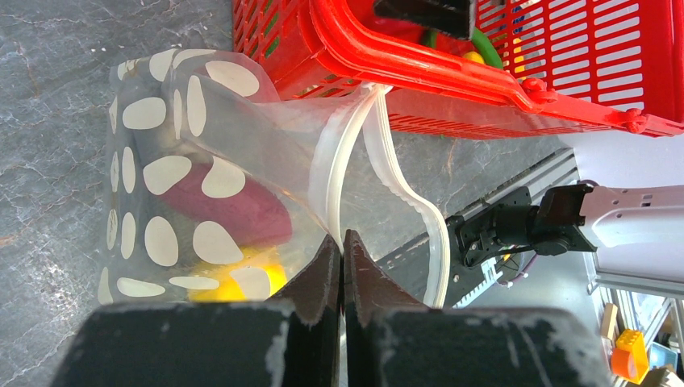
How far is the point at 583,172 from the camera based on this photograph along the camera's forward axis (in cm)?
73.1

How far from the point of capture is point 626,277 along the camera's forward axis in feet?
2.343

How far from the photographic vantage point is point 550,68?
456 millimetres

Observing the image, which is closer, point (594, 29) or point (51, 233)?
point (51, 233)

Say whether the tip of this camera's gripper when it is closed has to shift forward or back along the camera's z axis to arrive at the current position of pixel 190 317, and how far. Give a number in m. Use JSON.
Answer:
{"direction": "back", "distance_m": 0.116}

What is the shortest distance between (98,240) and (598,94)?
541mm

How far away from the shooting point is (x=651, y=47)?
0.378 m

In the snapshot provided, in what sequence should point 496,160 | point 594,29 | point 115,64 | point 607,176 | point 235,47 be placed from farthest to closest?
point 607,176, point 496,160, point 594,29, point 235,47, point 115,64

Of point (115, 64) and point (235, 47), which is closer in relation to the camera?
point (115, 64)

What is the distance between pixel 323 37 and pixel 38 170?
263mm

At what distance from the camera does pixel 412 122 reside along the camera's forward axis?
364 millimetres

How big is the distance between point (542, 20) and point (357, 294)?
1.775 feet

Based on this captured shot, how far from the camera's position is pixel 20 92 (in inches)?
10.17

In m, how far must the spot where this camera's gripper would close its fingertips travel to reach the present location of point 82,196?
0.246

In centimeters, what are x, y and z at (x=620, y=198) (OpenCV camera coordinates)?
(31.6, 0.5, 40.0)

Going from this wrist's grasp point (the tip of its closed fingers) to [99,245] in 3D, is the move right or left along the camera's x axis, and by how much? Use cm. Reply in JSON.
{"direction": "left", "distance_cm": 20.0}

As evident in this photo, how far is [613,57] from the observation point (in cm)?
40.3

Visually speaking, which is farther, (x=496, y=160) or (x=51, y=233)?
(x=496, y=160)

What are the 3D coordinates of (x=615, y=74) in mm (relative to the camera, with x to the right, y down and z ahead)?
(310, -140, 401)

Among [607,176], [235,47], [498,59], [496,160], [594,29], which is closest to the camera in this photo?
[235,47]

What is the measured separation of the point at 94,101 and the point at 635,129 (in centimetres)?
44.3

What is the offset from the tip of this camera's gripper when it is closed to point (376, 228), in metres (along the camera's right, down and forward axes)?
(0.037, 0.024, 0.286)

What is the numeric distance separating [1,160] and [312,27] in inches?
10.46

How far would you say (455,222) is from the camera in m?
0.515

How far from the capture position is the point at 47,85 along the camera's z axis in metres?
0.267

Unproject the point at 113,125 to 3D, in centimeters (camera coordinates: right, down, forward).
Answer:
(-18.9, -5.6, 27.8)

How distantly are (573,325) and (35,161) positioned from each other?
1.136 feet
